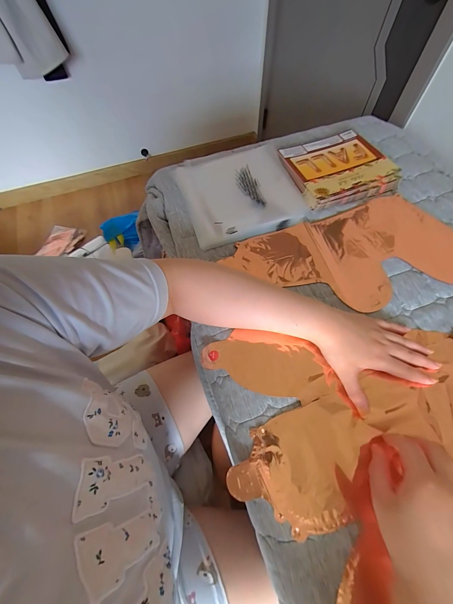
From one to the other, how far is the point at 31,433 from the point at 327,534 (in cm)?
32.0

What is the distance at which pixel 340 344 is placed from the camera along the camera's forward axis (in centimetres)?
35.3

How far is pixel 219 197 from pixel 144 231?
0.266 metres

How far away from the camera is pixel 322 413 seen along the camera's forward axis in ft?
1.133

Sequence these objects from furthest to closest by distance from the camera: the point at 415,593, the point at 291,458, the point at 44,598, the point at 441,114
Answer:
1. the point at 441,114
2. the point at 291,458
3. the point at 415,593
4. the point at 44,598

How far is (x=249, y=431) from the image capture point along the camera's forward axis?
0.348 m

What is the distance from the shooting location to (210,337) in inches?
16.54

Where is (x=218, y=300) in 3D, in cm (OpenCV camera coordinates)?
(-1.1, -0.3, 37.7)

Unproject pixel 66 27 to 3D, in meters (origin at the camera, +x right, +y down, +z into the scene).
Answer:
(-0.578, -0.989, 0.950)

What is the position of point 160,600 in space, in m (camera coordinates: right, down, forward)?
(-0.061, 0.277, 0.244)

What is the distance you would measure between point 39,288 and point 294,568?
39.9 cm

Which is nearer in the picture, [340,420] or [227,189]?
[340,420]

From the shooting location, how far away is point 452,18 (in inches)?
24.89

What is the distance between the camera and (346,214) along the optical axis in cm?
50.9

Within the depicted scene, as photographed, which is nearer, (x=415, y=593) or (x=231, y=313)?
(x=415, y=593)

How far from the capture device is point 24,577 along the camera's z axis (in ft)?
0.550

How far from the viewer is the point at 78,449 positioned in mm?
241

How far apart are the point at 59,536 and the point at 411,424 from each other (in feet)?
1.293

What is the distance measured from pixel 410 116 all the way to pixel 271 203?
0.658m

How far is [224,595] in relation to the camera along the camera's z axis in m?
0.418

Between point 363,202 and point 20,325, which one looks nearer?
point 20,325

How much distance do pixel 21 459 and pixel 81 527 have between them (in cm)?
8.4

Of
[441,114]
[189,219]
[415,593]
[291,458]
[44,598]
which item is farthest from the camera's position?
[441,114]
